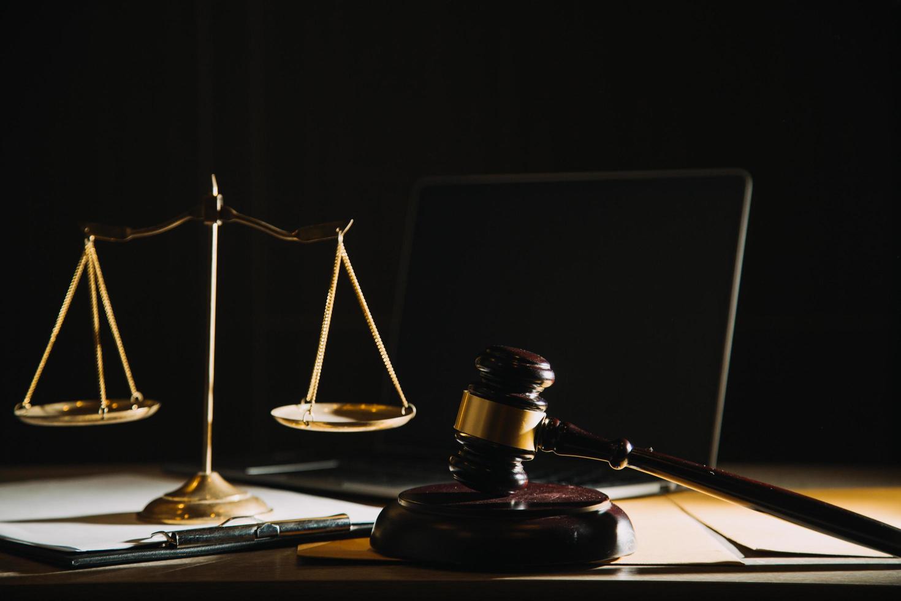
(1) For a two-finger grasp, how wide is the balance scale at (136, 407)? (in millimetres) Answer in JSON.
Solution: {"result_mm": 181}
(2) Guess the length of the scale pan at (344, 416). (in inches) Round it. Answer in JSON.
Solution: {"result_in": 3}
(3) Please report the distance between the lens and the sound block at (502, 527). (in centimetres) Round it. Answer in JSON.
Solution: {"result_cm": 65}
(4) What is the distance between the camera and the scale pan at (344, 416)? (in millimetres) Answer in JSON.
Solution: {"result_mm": 772}
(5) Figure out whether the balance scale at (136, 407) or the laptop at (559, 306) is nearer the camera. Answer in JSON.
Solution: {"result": "balance scale"}
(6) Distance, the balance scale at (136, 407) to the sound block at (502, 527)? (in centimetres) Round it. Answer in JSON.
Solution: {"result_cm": 23}
